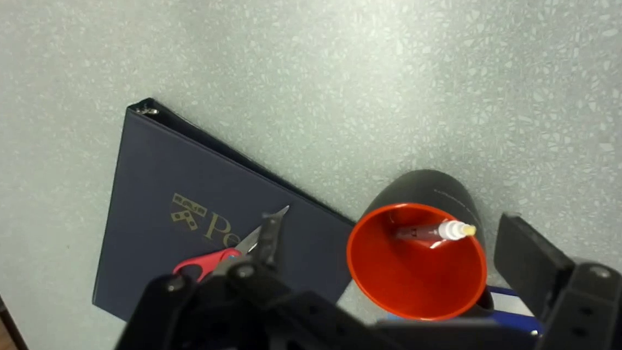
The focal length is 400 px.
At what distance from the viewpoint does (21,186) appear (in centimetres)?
54.0

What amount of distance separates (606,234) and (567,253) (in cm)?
2.9

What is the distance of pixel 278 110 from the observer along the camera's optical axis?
35.4cm

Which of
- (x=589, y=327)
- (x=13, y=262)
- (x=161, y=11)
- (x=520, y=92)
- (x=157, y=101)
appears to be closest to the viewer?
(x=589, y=327)

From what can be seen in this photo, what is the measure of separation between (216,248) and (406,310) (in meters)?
0.218

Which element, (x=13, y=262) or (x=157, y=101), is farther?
(x=13, y=262)

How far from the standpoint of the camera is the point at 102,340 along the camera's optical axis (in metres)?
0.619

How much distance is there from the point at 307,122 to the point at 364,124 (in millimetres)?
51

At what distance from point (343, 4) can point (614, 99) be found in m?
0.192

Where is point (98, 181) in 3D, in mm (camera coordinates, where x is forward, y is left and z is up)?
(481, 254, -8)

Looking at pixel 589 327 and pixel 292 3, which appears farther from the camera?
pixel 292 3

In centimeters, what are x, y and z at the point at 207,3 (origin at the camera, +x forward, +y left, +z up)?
(34.1, 8.8, 14.5)

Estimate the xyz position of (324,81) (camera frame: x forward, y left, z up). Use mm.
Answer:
(328, -11, 76)

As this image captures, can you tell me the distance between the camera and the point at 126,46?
0.389 meters

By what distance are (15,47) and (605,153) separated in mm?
566

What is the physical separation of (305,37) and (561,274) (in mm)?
255

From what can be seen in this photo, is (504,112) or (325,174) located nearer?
(504,112)

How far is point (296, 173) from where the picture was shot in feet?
1.220

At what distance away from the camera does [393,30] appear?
293 mm

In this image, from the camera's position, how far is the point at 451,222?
0.767ft

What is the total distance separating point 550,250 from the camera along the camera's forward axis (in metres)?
0.128

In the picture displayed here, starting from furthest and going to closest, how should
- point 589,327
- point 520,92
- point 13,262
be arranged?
point 13,262 > point 520,92 > point 589,327

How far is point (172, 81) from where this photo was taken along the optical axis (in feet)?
1.262
